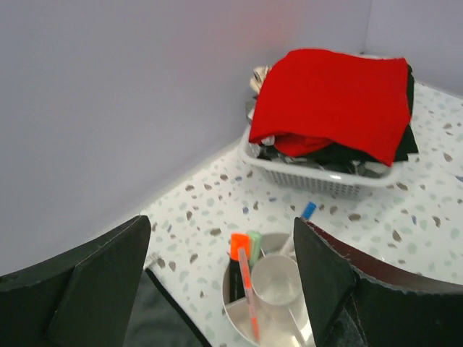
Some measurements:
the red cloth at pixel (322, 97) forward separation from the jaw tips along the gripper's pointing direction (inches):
13.0
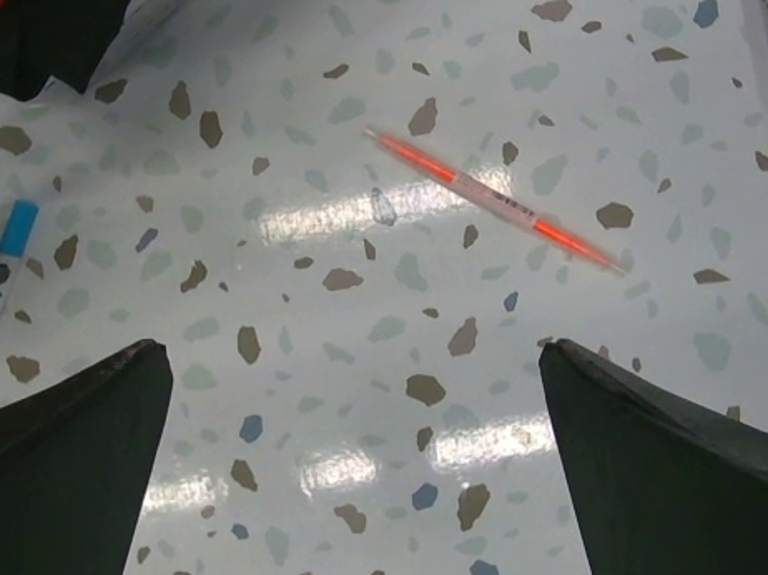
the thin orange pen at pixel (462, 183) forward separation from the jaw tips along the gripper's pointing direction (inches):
6.9
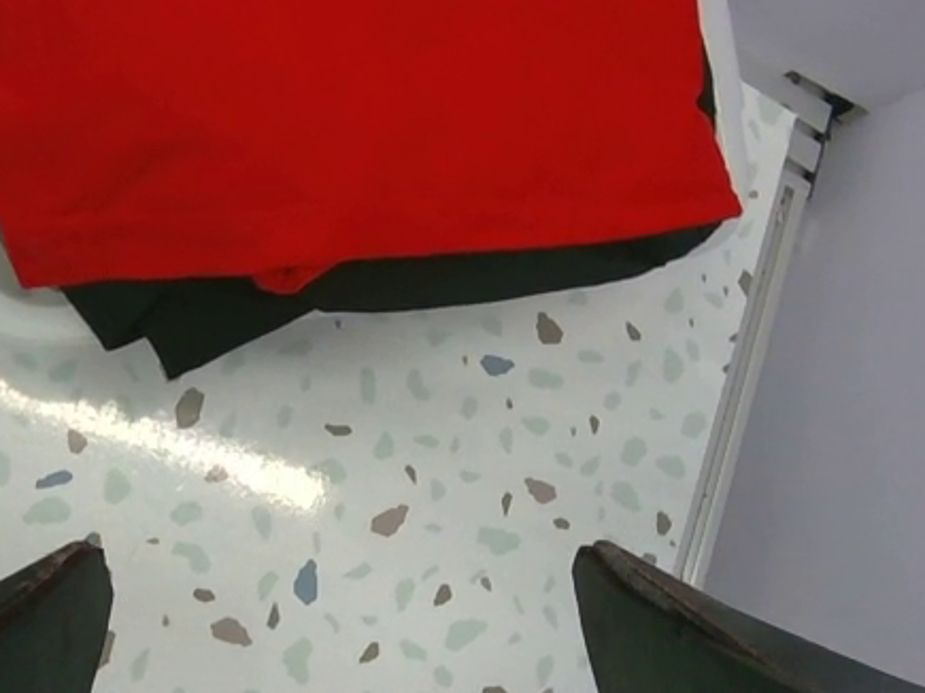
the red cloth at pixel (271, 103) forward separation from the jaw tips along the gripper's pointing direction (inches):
6.3
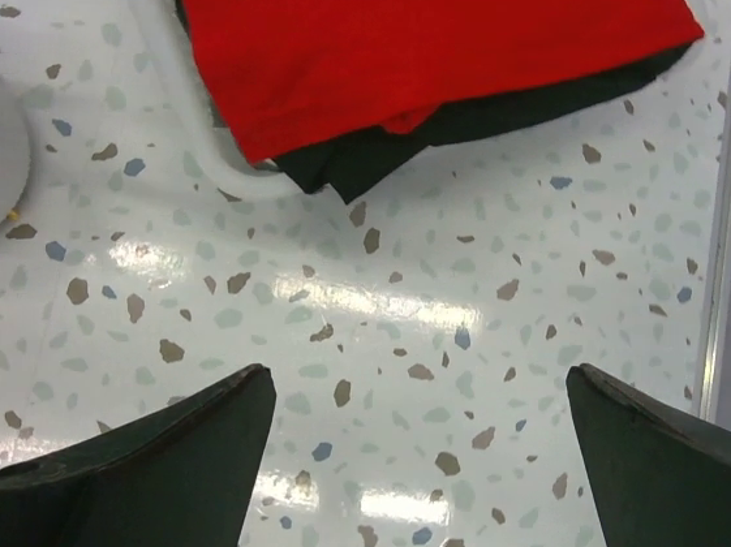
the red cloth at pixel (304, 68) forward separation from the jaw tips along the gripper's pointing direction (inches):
6.5
